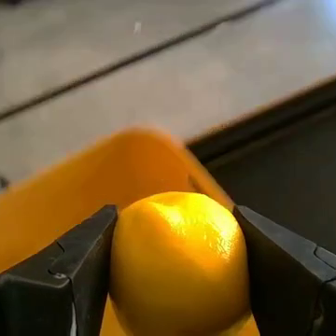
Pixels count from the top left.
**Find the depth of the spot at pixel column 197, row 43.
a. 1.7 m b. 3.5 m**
a.

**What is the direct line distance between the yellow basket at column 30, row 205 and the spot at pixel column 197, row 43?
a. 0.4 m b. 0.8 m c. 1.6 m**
c.

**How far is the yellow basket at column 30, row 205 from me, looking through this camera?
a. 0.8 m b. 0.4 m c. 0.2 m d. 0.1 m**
c.

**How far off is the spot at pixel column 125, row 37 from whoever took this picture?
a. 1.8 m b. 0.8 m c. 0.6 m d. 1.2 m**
a.

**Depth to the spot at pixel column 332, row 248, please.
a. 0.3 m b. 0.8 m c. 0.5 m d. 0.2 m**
d.

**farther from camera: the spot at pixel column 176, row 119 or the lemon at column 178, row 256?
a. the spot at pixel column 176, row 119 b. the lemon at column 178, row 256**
a.

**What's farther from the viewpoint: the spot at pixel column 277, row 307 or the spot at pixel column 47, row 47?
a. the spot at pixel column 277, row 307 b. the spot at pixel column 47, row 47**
b.

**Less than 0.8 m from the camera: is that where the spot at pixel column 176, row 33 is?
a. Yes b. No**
b.

